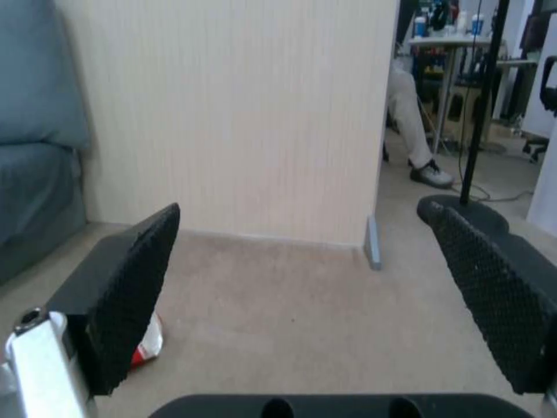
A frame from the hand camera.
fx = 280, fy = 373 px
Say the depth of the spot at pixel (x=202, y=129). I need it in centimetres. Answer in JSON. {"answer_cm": 109.6}
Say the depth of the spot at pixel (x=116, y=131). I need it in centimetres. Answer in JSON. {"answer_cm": 112.8}
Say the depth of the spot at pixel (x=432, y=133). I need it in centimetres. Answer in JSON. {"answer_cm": 284.7}
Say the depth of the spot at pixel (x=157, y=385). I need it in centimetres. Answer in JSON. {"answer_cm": 65.0}
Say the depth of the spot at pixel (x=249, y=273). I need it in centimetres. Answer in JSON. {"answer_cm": 101.2}
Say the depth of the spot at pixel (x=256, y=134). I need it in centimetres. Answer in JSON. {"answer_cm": 108.3}
